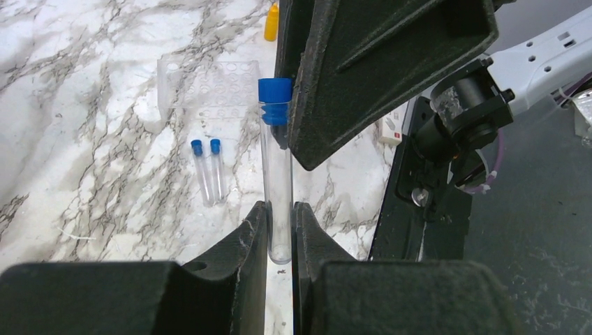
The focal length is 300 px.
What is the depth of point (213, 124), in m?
0.41
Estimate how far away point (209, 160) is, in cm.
38.1
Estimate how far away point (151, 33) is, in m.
0.45
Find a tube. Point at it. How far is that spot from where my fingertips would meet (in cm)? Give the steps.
Where the fingertips would meet: at (283, 209), depth ≈ 14.9 cm
Tube: at (274, 87), depth ≈ 11.2 cm
Forward = object depth − fingertip depth = 11.2 − 14.9 = -3.7 cm
Right of the fingertips ≈ -0.2 cm
Down from the fingertips ≈ -5.0 cm
Total distance = √(forward² + right² + down²) = √((-3.7)² + (-0.2)² + (-5.0)²) = 6.2 cm
